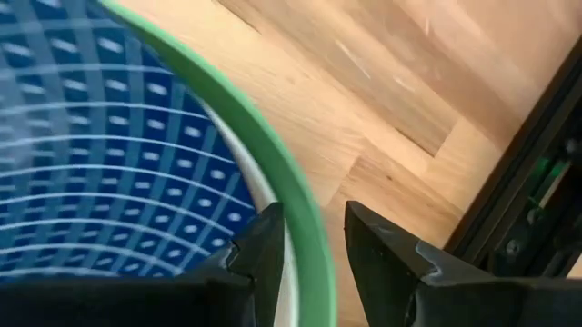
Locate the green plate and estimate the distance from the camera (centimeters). <272, 173>, 13.3 centimetres
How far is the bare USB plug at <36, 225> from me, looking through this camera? No bare USB plug in view, so I can't say.
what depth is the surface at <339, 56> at The estimated depth of the surface at <339, 56> from the camera is 14.7 centimetres.
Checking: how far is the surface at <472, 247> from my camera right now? In this image, the depth of the surface at <472, 247> is roughly 16.8 centimetres.
